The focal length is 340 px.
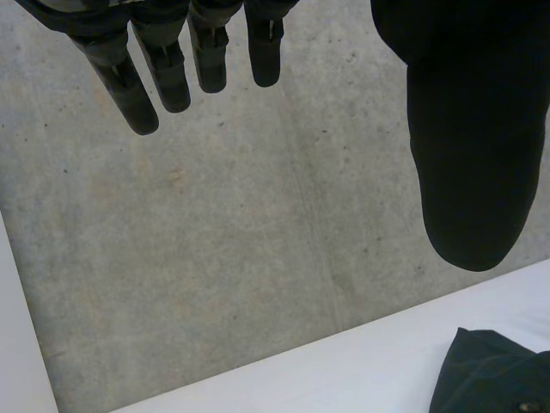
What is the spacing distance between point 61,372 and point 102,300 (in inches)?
5.98

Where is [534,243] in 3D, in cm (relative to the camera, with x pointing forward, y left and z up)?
(81.6, -63.3, -8.5)

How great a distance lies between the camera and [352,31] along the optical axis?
743 mm

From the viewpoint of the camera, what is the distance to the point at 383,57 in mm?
754

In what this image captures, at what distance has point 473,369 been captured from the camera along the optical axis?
377mm

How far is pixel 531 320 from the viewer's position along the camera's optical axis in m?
0.571

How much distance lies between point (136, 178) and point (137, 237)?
0.115m

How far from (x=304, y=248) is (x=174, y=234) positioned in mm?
269

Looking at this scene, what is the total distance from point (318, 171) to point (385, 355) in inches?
14.88

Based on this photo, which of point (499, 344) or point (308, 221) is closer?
point (499, 344)

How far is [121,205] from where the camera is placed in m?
0.658

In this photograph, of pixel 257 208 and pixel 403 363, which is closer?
pixel 403 363

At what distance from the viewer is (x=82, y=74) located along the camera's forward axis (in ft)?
2.126

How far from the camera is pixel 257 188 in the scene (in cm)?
70.3

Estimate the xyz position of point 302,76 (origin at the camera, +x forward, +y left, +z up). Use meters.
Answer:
(0.723, -0.058, 0.286)

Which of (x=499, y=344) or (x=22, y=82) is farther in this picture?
(x=22, y=82)

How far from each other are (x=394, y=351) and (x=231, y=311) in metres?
0.318

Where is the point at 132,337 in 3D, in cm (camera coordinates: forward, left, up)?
(65.9, 28.1, -25.2)

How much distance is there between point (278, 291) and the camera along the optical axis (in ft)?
2.323

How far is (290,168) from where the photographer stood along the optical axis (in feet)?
2.347

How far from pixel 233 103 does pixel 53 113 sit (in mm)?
343
